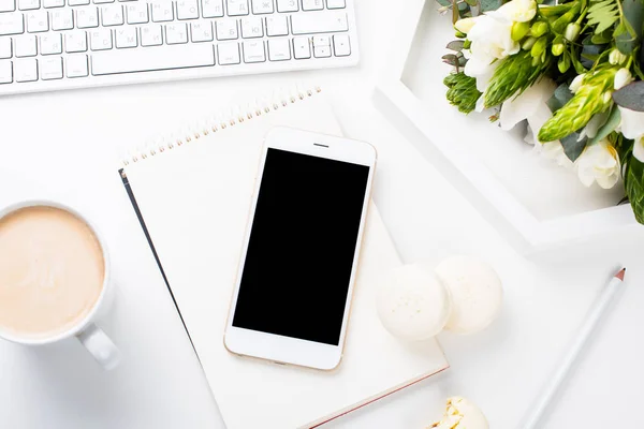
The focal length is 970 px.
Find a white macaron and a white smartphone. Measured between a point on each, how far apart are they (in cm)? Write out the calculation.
White macaron: at (470, 293), depth ≈ 65.6 cm
White smartphone: at (302, 250), depth ≈ 69.3 cm
Difference across the image ≈ 11.8 cm
Depth difference = 69.3 − 65.6 = 3.7 cm
Total distance = √(difference across the image² + depth difference²) = √(11.8² + 3.7²) = 12.4 cm
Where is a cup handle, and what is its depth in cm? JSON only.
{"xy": [100, 346], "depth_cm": 61.2}
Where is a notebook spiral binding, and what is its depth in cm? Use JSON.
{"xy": [220, 123], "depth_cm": 69.4}
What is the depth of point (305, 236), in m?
0.694
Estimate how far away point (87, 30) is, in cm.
68.1
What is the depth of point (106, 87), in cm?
69.4
